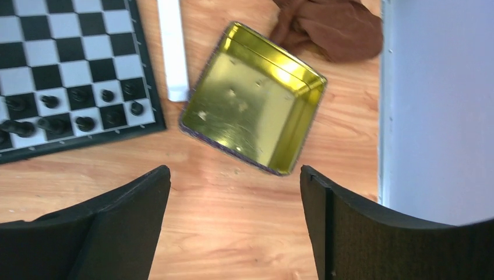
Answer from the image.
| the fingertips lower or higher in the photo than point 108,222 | higher |
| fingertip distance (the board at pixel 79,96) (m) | 0.272 |
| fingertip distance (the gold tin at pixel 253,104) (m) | 0.264 |
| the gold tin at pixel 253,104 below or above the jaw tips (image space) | above |
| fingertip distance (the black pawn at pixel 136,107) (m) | 0.235 |
